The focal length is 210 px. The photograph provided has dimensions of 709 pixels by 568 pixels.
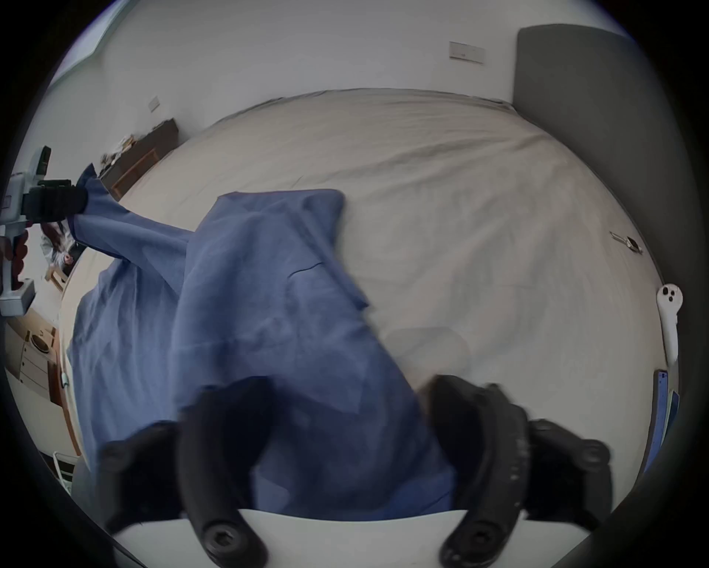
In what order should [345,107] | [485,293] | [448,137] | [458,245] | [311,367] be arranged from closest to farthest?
[311,367] < [485,293] < [458,245] < [448,137] < [345,107]

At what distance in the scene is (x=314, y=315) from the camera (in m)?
0.095

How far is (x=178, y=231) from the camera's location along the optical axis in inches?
7.85

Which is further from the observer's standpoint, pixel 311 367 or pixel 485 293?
pixel 485 293

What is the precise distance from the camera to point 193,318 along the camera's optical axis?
3.71 inches

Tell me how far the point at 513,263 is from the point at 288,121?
61.6 centimetres

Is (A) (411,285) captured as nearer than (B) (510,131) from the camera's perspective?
Yes

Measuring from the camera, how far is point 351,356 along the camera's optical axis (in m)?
0.083

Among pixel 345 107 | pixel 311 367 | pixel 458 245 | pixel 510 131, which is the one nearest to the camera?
pixel 311 367

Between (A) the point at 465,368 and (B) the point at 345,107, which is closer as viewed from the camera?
(A) the point at 465,368

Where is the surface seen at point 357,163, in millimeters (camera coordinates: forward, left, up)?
(227, -3, 147)

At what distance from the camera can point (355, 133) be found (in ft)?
0.979

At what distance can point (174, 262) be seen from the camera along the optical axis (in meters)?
0.132

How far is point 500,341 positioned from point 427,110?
571 mm

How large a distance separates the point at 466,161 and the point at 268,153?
1.031 feet

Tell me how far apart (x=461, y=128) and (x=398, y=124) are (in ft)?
0.421

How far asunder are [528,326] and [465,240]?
0.258 feet

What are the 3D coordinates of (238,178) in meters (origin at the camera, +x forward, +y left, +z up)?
(0.256, 0.173, 0.158)

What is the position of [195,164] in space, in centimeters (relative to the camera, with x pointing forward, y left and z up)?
(39.3, 42.7, 32.3)

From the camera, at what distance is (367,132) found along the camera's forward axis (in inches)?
11.66

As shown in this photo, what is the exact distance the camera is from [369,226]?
0.528ft

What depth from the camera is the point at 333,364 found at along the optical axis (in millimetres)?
83

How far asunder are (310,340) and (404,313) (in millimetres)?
57
